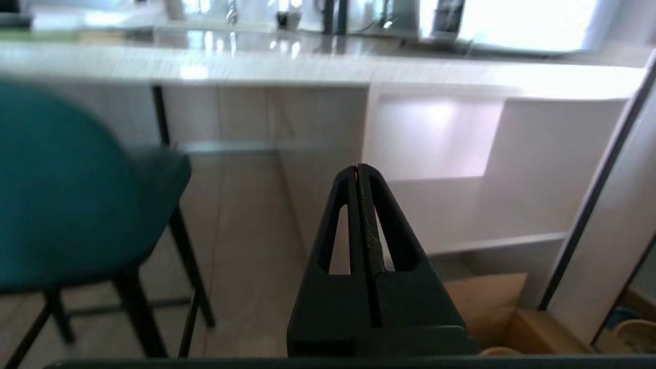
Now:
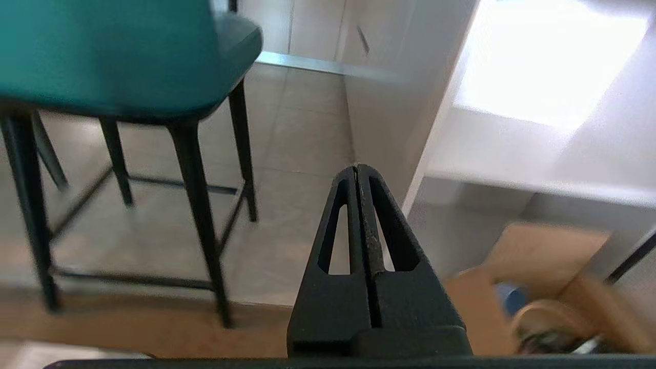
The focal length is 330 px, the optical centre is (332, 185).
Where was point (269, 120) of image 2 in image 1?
[212, 211]
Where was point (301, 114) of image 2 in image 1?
[243, 198]
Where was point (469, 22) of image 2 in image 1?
[362, 142]
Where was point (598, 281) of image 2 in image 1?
[532, 312]
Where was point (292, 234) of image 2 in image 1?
[253, 330]
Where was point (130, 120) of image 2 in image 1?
[74, 283]
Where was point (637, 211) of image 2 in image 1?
[543, 245]
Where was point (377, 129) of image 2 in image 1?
[315, 213]
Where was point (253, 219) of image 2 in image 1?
[210, 324]
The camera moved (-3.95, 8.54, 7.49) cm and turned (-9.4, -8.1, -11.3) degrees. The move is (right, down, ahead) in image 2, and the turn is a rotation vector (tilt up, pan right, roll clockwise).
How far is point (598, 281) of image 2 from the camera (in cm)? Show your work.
Match in image 1: (532, 312)
Lens distortion: small
With the camera's turn undone = (532, 312) rotated by (9.4, 8.1, 11.3) degrees = (561, 304)
Shift in x = 561 - 598 = -37 px
Pixels from centre = 561 - 332 = 229 px
Depth = (focal length · move right - pixels from centre · move ahead) / shift = (330 · (-3.95) - 229 · 7.49) / (-37) = (-1303.5 - 1715.21) / (-37) = -3018.71 / (-37) = 81.6 cm
